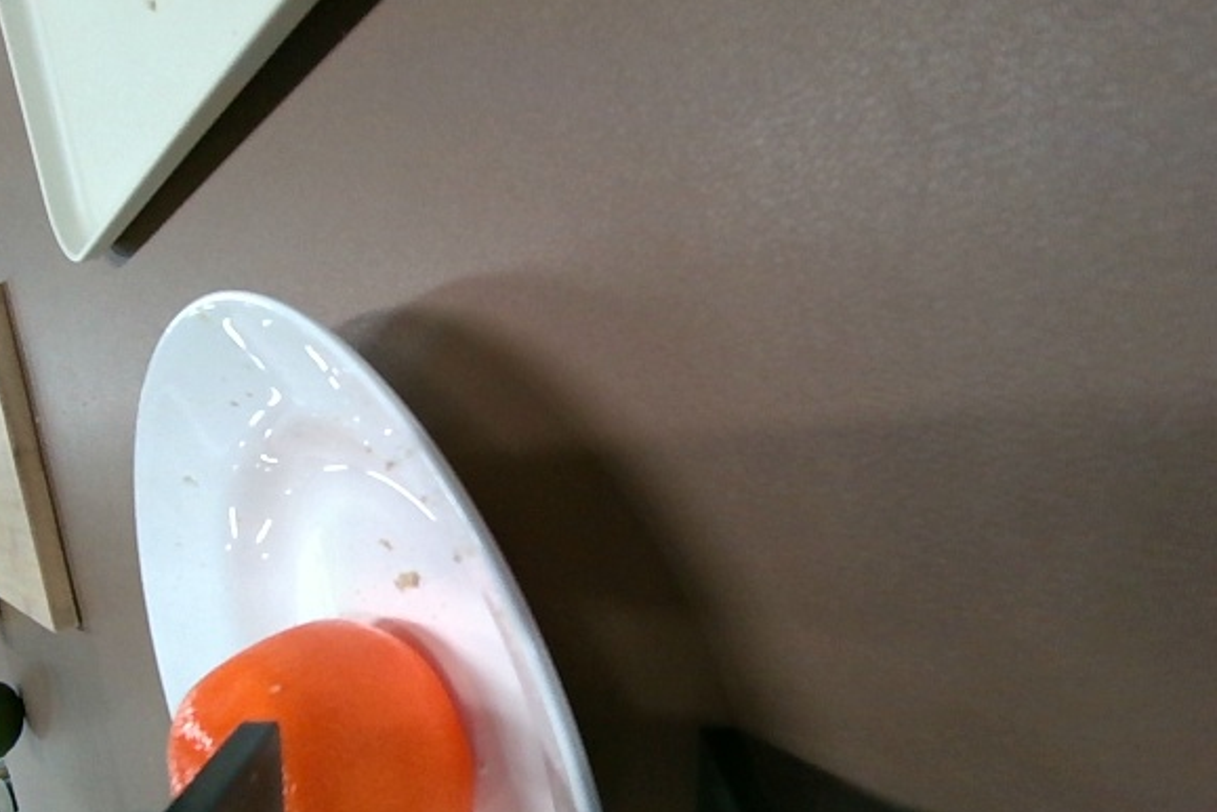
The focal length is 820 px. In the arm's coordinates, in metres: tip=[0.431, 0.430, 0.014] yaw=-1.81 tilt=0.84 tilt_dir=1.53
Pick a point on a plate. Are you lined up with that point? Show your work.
Plate: pixel (293, 497)
Where the gripper would land if lowered straight down: (570, 714)
Error right in the image ≈ -0.104 m
Error up in the image ≈ 0.028 m
Image right, in the arm's axes = (cos(yaw), sin(yaw)) = (cos(-1.81), sin(-1.81)) = (-0.237, -0.972)
Image up, in the arm's axes = (-sin(yaw), cos(yaw)) = (0.972, -0.237)
Move = error right * image right + error up * image up = -0.104 * (-0.237, -0.972) + 0.028 * (0.972, -0.237) = (0.052, 0.094) m
Target = tip + move = (0.431, 0.430) + (0.052, 0.094) = (0.483, 0.524) m
Length of the move = sqrt(0.052^2 + 0.094^2) = 0.107 m
Lined up (within 0.02 m)? 0.107 >= 0.02, so no
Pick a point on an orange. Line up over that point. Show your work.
Orange: pixel (356, 781)
Where the gripper would land if lowered straight down: (570, 714)
Error right in the image ≈ -0.023 m
Error up in the image ≈ -0.010 m
Image right, in the arm's axes = (cos(yaw), sin(yaw)) = (cos(-1.81), sin(-1.81)) = (-0.237, -0.972)
Image up, in the arm's axes = (-sin(yaw), cos(yaw)) = (0.972, -0.237)
Move = error right * image right + error up * image up = -0.023 * (-0.237, -0.972) + (-0.010) * (0.972, -0.237) = (-0.004, 0.025) m
Target = tip + move = (0.431, 0.430) + (-0.004, 0.025) = (0.427, 0.455) m
Length of the move = sqrt((-0.004)^2 + 0.025^2) = 0.025 m
Lined up already (within 0.02 m)? 0.025 >= 0.02, so no
